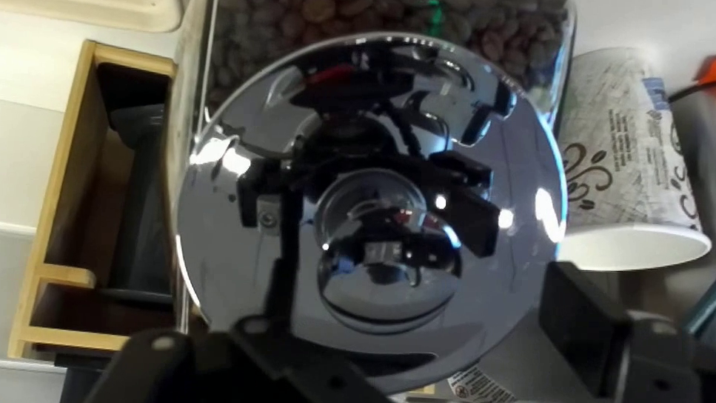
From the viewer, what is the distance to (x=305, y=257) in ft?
0.522

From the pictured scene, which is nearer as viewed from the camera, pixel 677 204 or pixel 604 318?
pixel 604 318

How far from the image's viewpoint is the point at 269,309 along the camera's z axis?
0.417ft

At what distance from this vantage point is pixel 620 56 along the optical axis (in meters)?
0.321

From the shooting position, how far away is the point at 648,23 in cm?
30.4

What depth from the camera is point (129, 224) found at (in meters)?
0.343

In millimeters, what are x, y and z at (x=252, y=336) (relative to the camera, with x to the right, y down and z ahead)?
(-22, 29, 113)

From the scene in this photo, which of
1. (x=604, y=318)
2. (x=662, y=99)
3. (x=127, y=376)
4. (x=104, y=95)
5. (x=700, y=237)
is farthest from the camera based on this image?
(x=104, y=95)

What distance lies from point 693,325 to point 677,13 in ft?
0.543

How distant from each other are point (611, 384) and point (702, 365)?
21mm

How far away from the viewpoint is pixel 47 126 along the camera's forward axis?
0.416m

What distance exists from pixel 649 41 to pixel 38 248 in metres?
0.360

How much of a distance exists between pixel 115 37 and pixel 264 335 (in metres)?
0.283

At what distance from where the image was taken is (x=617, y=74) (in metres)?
0.315

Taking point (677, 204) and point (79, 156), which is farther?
point (79, 156)

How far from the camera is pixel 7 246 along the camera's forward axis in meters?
0.395

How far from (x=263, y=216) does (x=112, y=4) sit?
177mm

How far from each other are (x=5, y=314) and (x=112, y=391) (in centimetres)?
36.9

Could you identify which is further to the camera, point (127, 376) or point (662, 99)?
point (662, 99)

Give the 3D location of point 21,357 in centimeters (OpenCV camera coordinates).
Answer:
(-18.0, 8.3, 27.6)

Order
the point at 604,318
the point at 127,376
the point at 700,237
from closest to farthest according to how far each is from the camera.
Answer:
the point at 127,376
the point at 604,318
the point at 700,237

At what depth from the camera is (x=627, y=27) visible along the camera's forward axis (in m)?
0.307

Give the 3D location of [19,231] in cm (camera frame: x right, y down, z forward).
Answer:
(-25.8, 2.3, 39.7)
